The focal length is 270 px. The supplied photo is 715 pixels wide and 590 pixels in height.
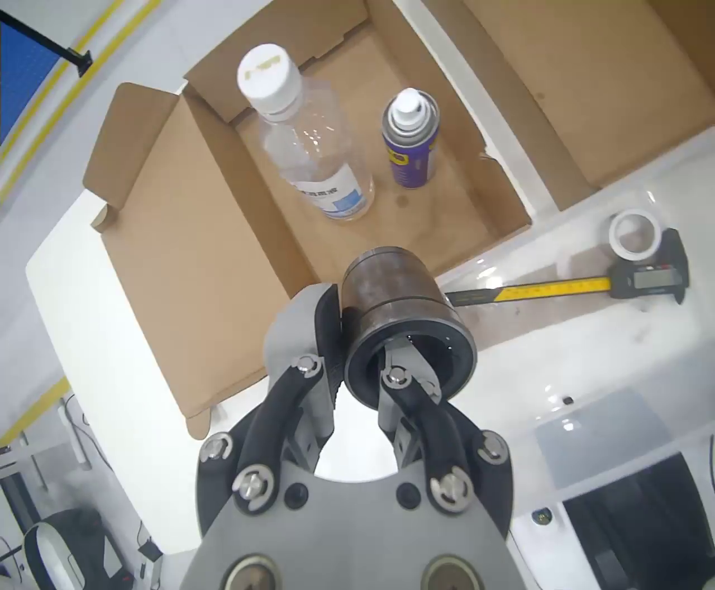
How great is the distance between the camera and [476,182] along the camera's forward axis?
0.263 m

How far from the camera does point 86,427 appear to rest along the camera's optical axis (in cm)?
148.7

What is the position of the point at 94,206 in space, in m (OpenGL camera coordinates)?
(-0.409, 0.159, -0.397)

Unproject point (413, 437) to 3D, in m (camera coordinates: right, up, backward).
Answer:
(0.018, -0.039, -0.080)

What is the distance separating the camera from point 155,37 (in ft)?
4.257

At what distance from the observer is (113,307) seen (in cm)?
40.2

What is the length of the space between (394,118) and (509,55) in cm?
19.4

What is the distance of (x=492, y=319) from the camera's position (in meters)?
0.281

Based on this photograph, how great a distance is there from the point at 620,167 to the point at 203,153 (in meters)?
0.425

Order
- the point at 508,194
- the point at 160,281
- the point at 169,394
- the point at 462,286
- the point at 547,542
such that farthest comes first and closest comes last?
the point at 547,542 → the point at 169,394 → the point at 160,281 → the point at 462,286 → the point at 508,194

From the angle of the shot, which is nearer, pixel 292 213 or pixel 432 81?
pixel 432 81

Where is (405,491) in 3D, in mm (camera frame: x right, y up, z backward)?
(13, -43, -62)

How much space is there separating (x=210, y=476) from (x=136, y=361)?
447 millimetres

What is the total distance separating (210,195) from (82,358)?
1.312ft

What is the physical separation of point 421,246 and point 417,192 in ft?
0.191

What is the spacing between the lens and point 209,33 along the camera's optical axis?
1.221 metres

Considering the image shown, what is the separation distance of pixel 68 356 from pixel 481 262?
66.8 centimetres

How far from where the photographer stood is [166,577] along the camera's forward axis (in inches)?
54.72

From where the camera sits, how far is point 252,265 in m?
0.274

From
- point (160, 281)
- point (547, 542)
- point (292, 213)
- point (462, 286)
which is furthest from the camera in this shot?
point (547, 542)

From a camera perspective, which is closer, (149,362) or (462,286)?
(462,286)

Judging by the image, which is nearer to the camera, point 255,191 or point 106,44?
point 255,191

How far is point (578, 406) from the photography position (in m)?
0.268
